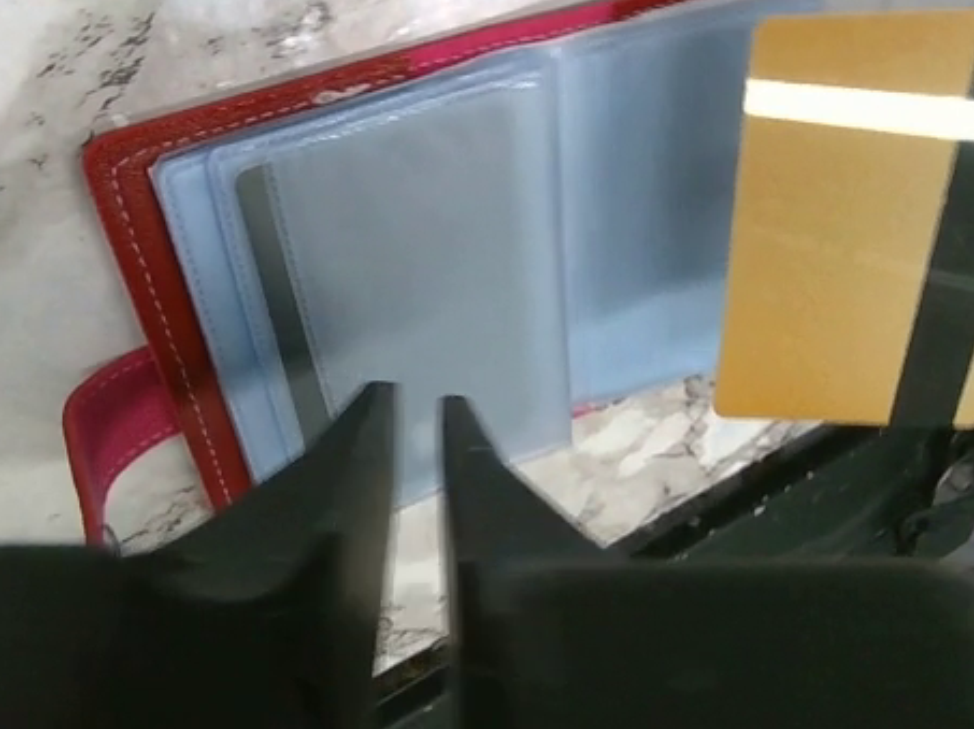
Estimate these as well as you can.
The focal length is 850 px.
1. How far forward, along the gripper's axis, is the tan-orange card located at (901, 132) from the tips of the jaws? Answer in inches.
1.4 inches
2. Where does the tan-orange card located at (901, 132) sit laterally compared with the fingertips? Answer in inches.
Right by 3.4 inches
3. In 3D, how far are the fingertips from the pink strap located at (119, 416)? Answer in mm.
54 millimetres
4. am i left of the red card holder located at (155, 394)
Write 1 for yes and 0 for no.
0
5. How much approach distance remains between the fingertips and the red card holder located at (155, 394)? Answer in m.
0.007 metres
